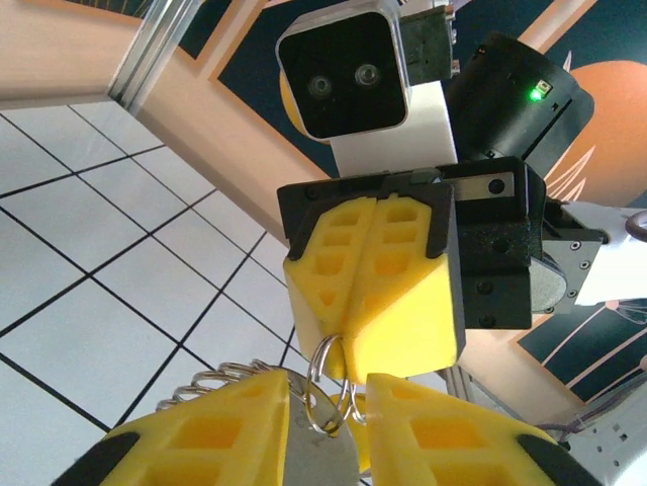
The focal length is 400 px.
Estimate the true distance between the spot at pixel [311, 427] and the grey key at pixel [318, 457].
0.3 inches

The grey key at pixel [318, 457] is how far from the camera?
3.8 inches

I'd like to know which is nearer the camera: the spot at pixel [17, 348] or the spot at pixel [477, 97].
the spot at pixel [477, 97]

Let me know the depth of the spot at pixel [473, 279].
6.2 inches

